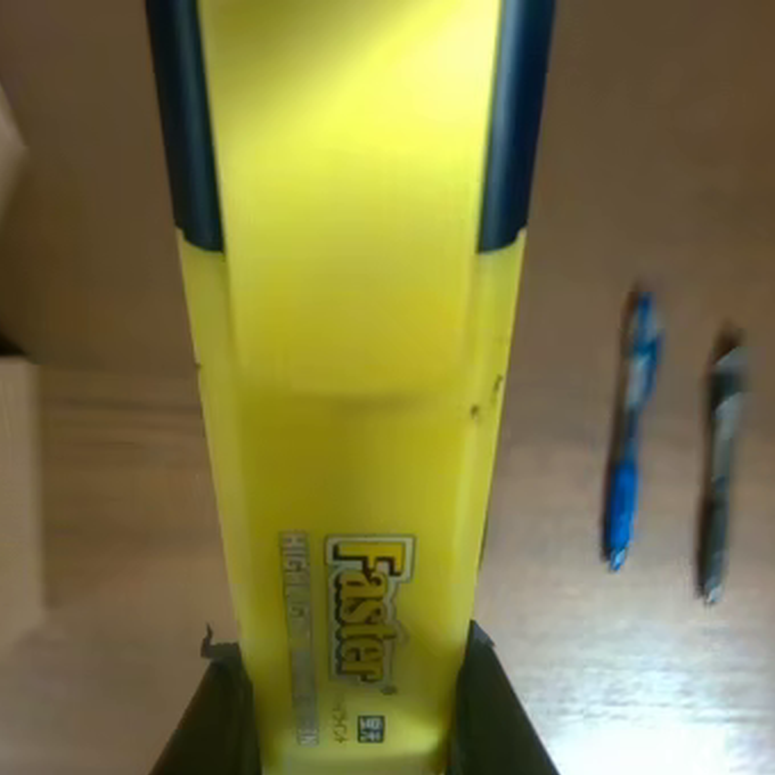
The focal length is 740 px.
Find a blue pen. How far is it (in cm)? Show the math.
Position in the image: (641, 340)
Endpoints: (616, 571), (647, 294)
Span in pixels = √((647 − 616)² + (571 − 294)²) = 279 px
True span ≈ 14.4 cm
Distance from the camera = focal length × true span ÷ span in pixels = 740 × 14.4 ÷ 279 = 38.2 cm
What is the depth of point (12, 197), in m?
0.369
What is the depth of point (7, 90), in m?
0.365
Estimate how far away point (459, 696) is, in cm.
7.8
